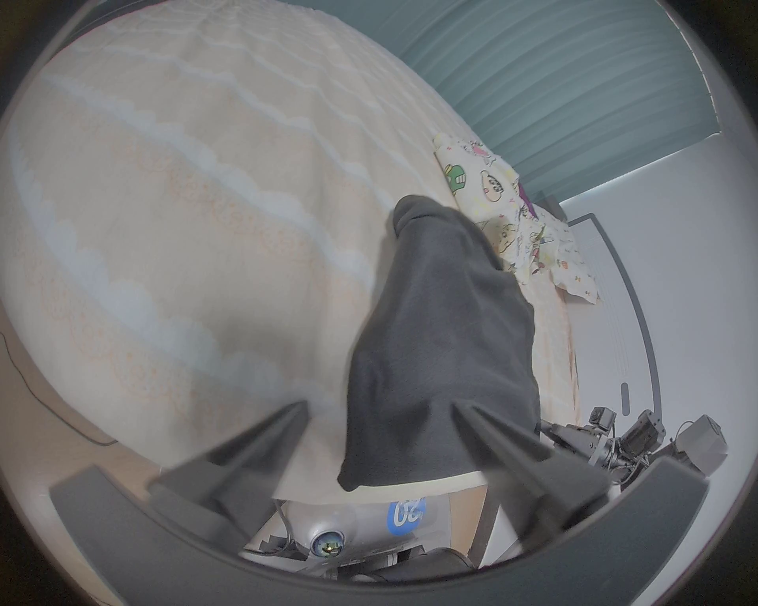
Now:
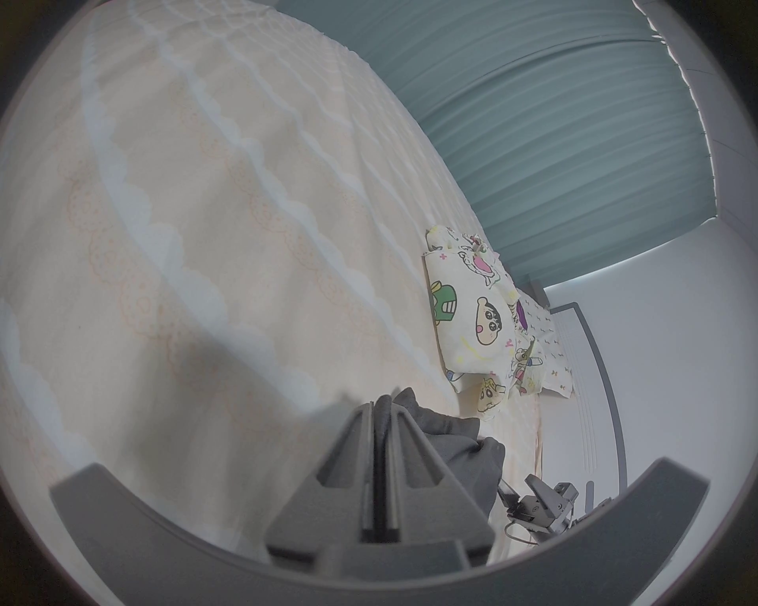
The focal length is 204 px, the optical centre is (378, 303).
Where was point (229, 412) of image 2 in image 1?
[354, 194]
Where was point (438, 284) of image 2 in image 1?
[449, 166]
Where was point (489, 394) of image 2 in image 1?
[504, 235]
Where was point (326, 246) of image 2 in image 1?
[375, 136]
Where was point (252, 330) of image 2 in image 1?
[355, 164]
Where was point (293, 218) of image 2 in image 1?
[353, 122]
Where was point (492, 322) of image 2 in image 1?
[495, 186]
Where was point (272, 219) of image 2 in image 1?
[344, 122]
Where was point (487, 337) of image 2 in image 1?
[494, 196]
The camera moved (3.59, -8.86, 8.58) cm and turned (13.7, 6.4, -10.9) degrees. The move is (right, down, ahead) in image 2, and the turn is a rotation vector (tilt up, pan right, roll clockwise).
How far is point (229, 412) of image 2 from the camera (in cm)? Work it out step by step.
Match in image 1: (354, 194)
Lens distortion: too large to triangulate
Depth by eye ≈ 6.1 cm
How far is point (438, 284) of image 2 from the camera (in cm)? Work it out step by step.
Match in image 1: (449, 166)
Lens distortion: too large to triangulate
Depth by eye ≈ 20.8 cm
